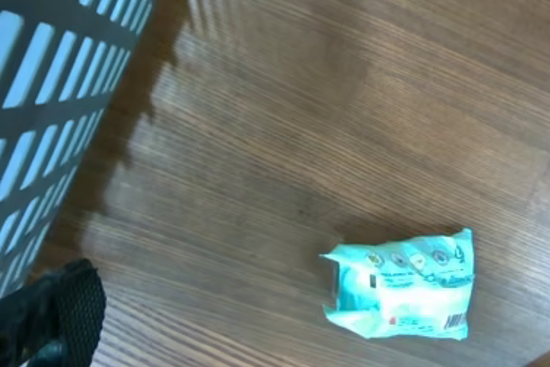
Looking at this photo, what's the depth of the teal packet located at (x=402, y=290)?
31.2 cm.
Would the teal packet located at (x=402, y=290) go between two walls 13 cm apart?
Yep.
What would the teal packet located at (x=402, y=290) measure tip to tip?
9.6 cm.
